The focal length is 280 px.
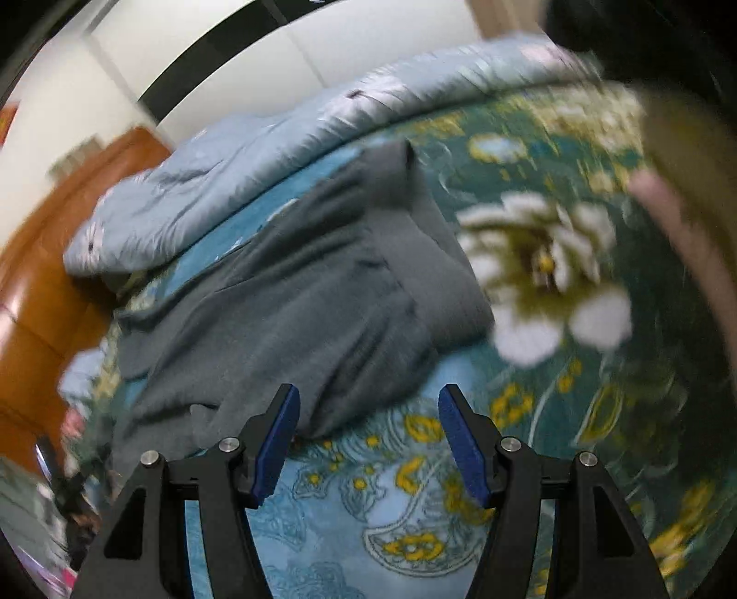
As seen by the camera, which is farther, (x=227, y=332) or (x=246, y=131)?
(x=246, y=131)

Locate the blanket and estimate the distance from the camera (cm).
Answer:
(530, 415), 12.4 cm

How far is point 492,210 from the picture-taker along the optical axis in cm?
21.5

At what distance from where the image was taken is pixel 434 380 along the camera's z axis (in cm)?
16.1

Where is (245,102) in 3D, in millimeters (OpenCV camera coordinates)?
(-724, -1271, 1204)

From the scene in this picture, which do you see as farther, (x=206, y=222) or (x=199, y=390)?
(x=206, y=222)

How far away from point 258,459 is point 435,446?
0.102 m

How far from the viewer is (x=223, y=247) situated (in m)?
0.468

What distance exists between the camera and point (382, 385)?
0.162m

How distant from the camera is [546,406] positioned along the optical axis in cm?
12.1

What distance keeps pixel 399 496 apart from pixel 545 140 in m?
0.383

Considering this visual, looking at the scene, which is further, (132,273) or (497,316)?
(132,273)

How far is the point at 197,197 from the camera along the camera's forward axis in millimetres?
598

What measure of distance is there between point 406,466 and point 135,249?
83.8 cm

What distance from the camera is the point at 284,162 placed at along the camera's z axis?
1.595 ft

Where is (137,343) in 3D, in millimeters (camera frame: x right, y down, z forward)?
(-456, 52, 423)

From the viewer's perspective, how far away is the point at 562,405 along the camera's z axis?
117 millimetres

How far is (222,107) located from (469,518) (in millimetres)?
1969
